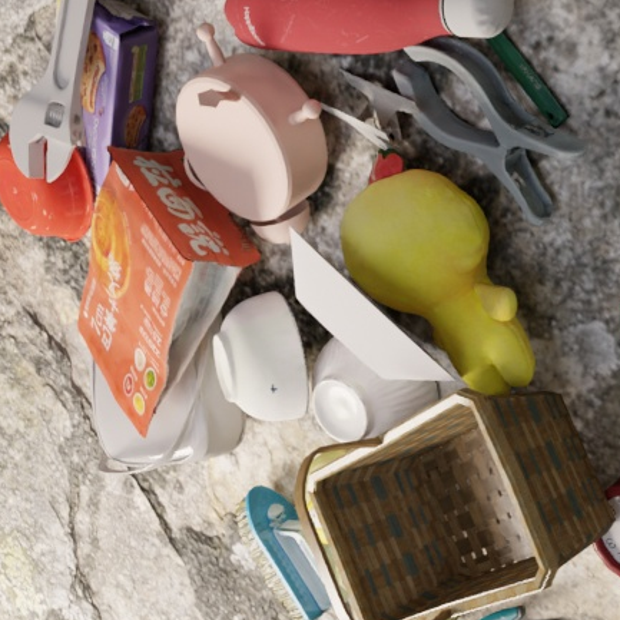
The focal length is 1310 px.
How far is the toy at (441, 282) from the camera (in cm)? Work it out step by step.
Opposite edges: (348, 203), (535, 371)
Actual span ≈ 19.0 cm
Apparent span = √((535 − 348)² + (371 − 203)²) = 251 px
Depth = focal length × actual span / apparent span = 1310 × 19.0 / 251 = 99.2 cm
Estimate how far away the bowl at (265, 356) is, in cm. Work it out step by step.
Opposite edges: (265, 292), (265, 421)
Actual span ≈ 11.2 cm
Apparent span = 421 − 292 = 129 px
Depth = focal length × actual span / apparent span = 1310 × 11.2 / 129 = 113.7 cm
